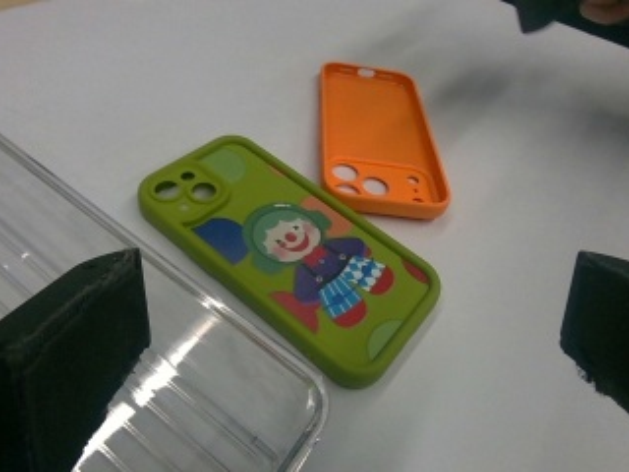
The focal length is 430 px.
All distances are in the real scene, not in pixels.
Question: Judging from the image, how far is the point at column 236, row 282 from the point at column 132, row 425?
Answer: 69 millimetres.

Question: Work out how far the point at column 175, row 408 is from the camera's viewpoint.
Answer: 164 millimetres.

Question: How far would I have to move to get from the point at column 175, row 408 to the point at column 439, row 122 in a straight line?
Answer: 263 millimetres.

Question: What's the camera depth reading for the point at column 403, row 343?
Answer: 186 millimetres.

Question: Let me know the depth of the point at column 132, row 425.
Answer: 157 millimetres.

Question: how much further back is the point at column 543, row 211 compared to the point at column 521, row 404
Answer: 87 millimetres.

